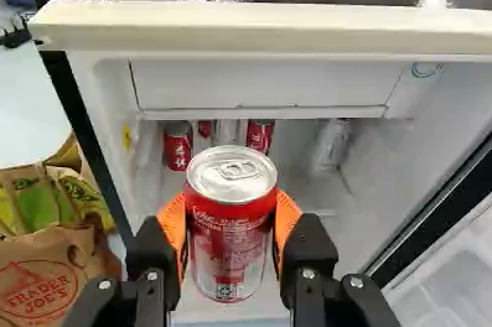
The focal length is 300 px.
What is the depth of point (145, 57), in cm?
23.9
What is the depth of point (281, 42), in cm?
23.5
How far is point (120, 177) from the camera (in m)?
0.345
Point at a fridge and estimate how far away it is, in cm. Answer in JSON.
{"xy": [467, 197], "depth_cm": 33.6}
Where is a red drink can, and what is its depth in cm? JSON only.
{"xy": [231, 186], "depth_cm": 16.1}
